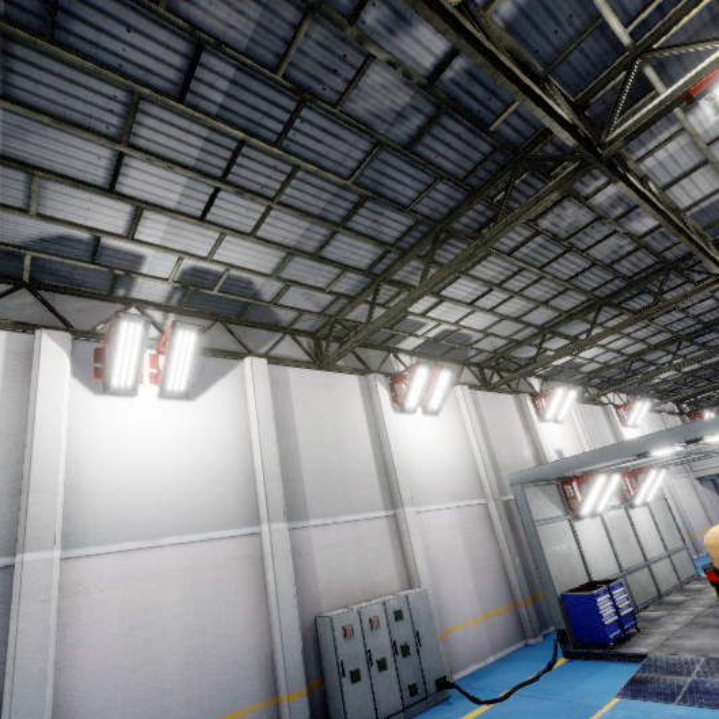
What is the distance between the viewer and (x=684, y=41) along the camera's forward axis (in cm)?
671

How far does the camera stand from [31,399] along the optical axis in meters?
7.20

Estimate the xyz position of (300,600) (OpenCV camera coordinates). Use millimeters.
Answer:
(-1228, 5021, 8634)

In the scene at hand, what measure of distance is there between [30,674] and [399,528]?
7814mm

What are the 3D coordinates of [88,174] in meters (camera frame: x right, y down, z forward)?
(-4.07, -2.74, 6.59)

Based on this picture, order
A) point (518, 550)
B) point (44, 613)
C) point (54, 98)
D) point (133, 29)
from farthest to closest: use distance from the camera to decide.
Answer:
point (518, 550)
point (44, 613)
point (54, 98)
point (133, 29)

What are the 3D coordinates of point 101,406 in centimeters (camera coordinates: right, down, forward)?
(-488, 91, 799)

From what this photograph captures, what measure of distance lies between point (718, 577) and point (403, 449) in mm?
7963

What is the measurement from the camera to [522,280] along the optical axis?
11.9 meters

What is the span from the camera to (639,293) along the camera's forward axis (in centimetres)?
1397

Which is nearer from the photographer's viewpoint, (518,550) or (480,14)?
(480,14)

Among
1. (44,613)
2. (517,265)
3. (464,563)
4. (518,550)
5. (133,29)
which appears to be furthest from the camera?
(518,550)

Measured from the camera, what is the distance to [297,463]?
10066mm

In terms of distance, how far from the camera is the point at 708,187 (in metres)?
9.92

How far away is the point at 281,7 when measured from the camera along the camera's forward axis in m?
5.26

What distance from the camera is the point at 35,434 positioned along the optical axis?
6965 mm

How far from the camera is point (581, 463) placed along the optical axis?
10.7 m

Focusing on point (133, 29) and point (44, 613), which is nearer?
point (133, 29)

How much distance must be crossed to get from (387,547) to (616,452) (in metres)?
5.85

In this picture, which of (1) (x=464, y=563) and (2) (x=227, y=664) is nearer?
(2) (x=227, y=664)

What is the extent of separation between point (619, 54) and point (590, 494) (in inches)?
413

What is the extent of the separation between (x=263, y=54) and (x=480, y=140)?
371cm

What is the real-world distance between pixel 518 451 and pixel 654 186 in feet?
32.3
